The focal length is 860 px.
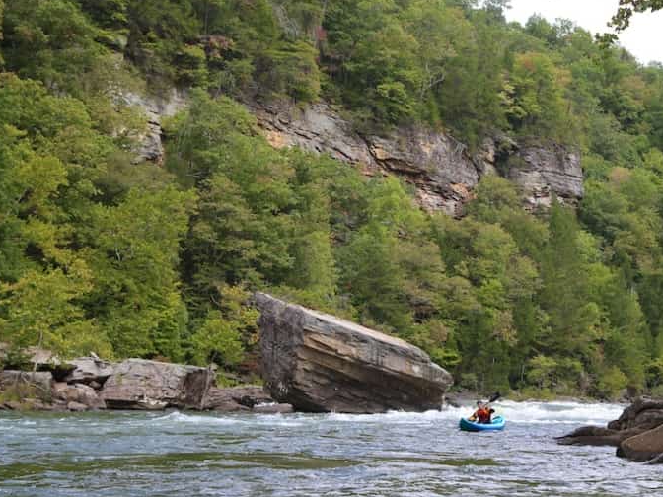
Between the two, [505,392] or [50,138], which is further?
[505,392]

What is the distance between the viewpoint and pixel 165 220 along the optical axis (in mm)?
44126

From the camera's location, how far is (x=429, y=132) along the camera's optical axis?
3146 inches

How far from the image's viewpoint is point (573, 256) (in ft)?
243

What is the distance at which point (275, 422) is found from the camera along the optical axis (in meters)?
27.4

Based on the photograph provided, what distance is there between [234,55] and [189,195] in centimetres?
2221

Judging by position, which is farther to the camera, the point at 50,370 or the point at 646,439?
the point at 50,370

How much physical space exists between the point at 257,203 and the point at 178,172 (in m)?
4.96

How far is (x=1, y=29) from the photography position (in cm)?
5103

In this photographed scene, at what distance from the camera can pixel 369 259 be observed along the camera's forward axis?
193 feet

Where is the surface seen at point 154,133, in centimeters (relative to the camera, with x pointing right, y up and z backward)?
(-1090, 709, -5457)

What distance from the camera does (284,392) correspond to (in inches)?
1363

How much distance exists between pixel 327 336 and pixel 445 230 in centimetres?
3737

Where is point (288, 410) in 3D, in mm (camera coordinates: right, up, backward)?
(-1708, -6486, -34349)

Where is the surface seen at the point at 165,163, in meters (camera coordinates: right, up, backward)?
(-10.04, 5.15, -53.38)

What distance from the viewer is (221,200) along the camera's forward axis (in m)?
49.5

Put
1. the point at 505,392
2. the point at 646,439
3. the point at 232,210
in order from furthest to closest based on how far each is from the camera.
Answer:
1. the point at 505,392
2. the point at 232,210
3. the point at 646,439

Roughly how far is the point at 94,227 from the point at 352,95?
126ft

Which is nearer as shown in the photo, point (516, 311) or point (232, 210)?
point (232, 210)

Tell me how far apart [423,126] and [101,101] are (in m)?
37.0

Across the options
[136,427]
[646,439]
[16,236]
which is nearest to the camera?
[646,439]

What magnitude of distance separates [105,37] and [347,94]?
1013 inches

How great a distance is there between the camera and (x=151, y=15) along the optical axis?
2403 inches
